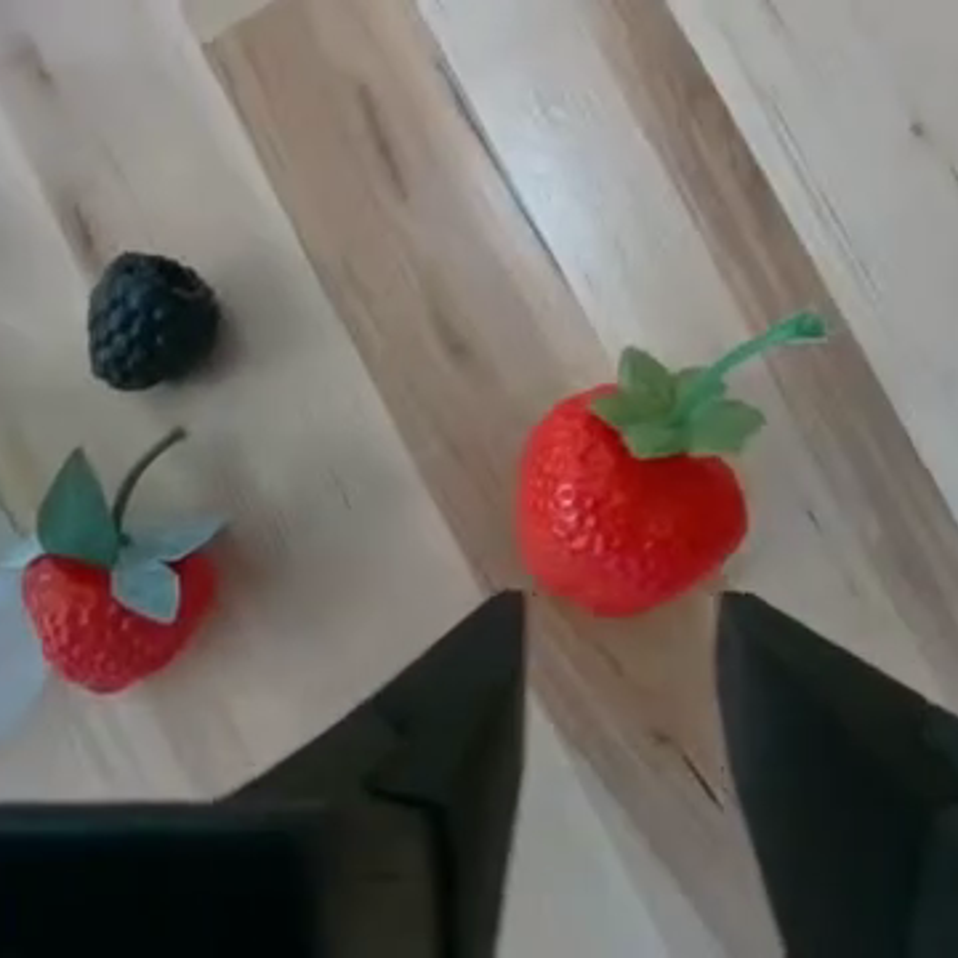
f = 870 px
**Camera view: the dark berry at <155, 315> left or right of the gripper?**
left

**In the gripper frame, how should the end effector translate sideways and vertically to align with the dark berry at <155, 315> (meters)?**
left by 0.084 m, up by 0.031 m

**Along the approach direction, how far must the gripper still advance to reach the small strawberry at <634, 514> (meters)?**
0.029 m

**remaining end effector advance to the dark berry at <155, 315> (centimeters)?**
6.1 cm

